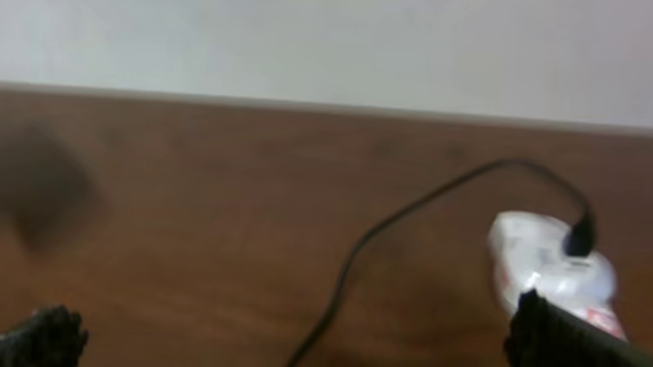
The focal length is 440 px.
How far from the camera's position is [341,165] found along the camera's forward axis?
489 millimetres

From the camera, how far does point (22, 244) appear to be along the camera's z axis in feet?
1.260

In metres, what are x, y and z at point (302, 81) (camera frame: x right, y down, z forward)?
(-0.033, -0.135, 0.573)

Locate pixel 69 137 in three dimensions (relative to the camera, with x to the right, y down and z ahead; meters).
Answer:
(-0.327, -0.059, 0.520)

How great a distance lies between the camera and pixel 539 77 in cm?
54.7

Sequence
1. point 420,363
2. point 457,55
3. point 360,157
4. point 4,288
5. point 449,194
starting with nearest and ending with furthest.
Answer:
1. point 420,363
2. point 4,288
3. point 449,194
4. point 360,157
5. point 457,55

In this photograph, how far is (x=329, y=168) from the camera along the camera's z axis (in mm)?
485

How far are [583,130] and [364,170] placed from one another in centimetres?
28.1

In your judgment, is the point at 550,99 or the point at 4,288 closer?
the point at 4,288

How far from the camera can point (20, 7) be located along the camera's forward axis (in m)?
0.533

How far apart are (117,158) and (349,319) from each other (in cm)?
33.0

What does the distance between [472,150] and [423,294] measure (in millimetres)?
218

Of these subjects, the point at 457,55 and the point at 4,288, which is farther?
the point at 457,55

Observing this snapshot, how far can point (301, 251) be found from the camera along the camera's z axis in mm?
392

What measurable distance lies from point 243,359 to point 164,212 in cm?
18.1

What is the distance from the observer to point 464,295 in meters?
0.362

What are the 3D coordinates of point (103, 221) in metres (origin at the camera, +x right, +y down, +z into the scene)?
(-0.220, 0.038, 0.409)

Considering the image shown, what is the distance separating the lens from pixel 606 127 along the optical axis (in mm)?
558

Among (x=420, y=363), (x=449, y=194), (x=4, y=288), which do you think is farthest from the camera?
(x=449, y=194)

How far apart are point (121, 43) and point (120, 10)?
1.80 inches

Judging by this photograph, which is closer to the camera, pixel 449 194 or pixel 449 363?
pixel 449 363

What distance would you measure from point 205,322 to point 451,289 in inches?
7.82

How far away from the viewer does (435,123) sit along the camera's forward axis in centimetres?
55.7
